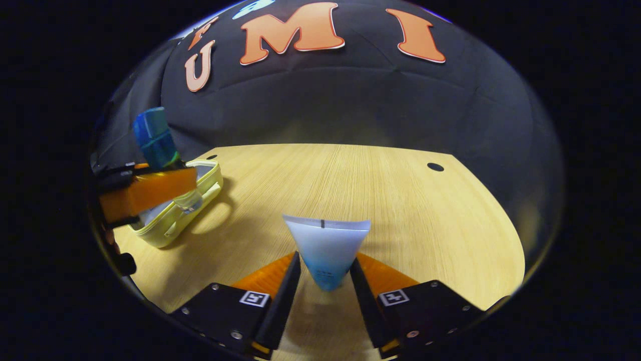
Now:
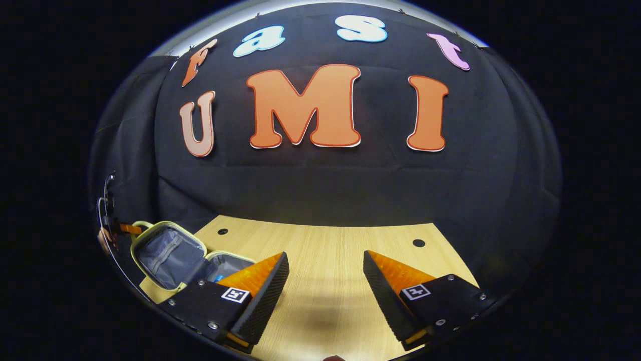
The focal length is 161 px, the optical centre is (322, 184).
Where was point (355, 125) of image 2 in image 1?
[337, 33]
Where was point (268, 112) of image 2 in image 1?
[256, 38]
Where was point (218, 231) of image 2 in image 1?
[208, 157]
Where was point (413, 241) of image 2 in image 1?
[428, 164]
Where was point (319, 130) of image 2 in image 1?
[302, 39]
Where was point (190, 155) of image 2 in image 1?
[189, 92]
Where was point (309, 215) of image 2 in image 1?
[298, 129]
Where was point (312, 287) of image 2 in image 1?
[278, 198]
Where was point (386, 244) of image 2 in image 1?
[392, 162]
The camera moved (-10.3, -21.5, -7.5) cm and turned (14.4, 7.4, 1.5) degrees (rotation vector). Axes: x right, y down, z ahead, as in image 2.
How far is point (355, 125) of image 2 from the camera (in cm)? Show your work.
Same point in image 1: (337, 33)
Lens distortion: too large to triangulate
Depth ≈ 43.6 cm
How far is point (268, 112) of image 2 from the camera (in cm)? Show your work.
Same point in image 1: (256, 38)
Lens distortion: too large to triangulate
Depth ≈ 43.7 cm
